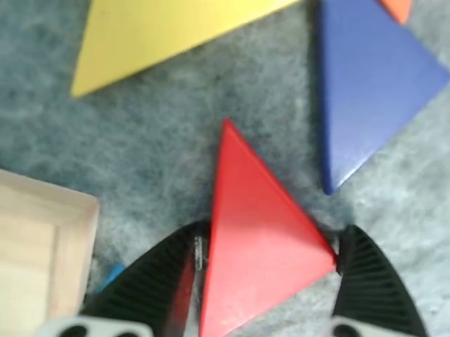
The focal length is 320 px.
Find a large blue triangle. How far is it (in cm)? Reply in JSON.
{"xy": [369, 78], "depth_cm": 8.7}
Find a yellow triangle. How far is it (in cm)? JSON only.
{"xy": [169, 31], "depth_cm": 8.4}
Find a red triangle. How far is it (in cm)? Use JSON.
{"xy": [256, 239], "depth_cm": 10.6}
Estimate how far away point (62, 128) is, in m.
0.103
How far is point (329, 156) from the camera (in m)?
0.097
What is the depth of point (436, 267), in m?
0.122
